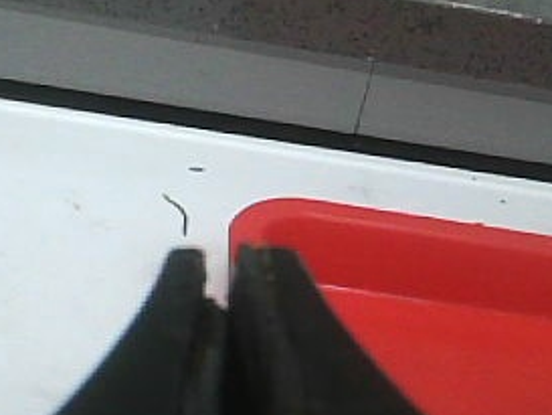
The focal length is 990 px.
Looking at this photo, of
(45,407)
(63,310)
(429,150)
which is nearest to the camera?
(45,407)

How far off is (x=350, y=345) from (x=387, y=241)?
343 mm

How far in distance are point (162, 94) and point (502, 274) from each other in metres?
0.212

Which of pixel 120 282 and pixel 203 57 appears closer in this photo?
pixel 120 282

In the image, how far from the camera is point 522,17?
52.0 cm

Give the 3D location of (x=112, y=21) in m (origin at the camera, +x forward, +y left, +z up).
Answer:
(0.516, 0.087, 0.098)

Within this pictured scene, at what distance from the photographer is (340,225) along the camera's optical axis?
43.4 centimetres

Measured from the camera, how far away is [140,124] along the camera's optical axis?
539 millimetres

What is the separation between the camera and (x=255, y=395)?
0.322ft

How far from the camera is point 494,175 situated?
581mm

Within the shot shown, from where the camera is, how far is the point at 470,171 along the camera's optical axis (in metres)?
0.567

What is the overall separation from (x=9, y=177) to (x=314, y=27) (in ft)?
0.577

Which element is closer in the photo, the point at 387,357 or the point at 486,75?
the point at 387,357

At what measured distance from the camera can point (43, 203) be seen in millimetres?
455

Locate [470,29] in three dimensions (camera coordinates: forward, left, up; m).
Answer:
(0.522, -0.103, 0.094)

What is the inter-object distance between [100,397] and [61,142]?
433 millimetres

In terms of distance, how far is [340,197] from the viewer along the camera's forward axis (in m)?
0.515

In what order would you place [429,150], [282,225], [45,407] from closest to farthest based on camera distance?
[45,407]
[282,225]
[429,150]

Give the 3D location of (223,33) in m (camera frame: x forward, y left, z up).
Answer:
(0.521, 0.028, 0.092)

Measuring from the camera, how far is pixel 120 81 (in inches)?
21.36

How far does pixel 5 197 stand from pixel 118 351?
374 mm

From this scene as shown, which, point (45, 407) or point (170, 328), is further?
point (45, 407)

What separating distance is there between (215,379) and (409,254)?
344 mm
